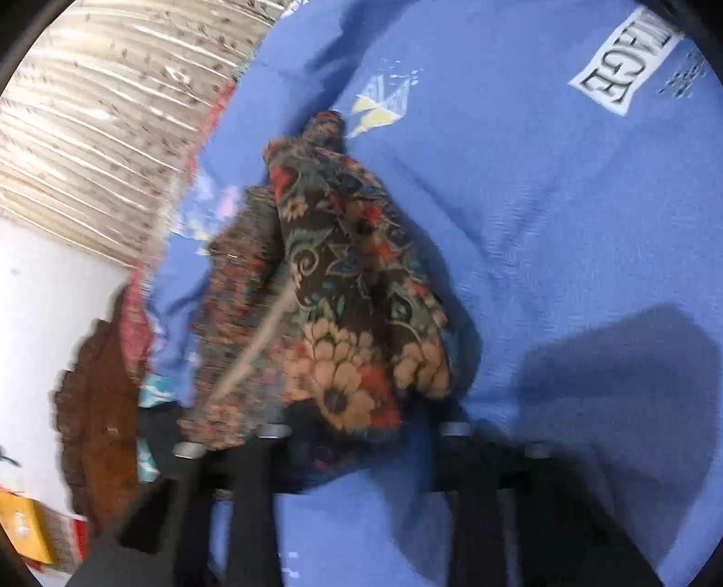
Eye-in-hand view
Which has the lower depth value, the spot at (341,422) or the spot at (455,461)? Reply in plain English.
Looks like the spot at (455,461).
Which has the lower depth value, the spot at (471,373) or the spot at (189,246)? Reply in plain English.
Looks like the spot at (471,373).
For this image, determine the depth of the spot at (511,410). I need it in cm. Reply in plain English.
About 8 cm from the camera.
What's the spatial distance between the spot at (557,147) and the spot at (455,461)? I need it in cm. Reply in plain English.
I get 13 cm.
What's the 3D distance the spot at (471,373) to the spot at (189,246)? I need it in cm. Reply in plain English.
Straight line: 67 cm.
